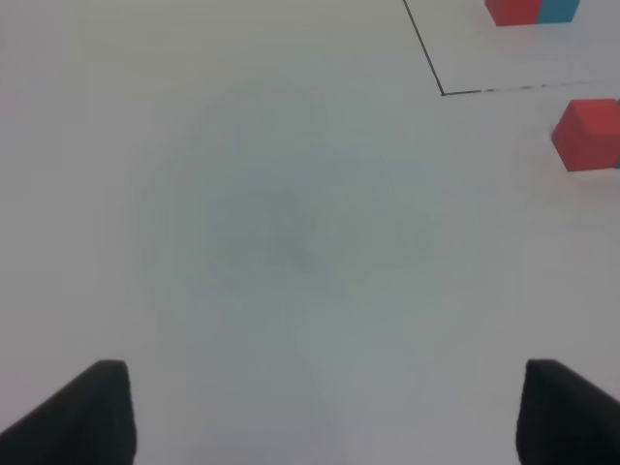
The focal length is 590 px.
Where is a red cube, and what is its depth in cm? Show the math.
Position in the image: (588, 135)
Endpoints: (585, 99), (585, 170)
Size in pixels = 170 - 99 = 71 px
Real size ≈ 5.7 cm
Distance from the camera = focal length × real size / size in pixels = 590 × 5.7 / 71 = 47.4 cm
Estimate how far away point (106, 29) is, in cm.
59.3
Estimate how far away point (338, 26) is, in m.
0.600
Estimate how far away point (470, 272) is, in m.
0.418
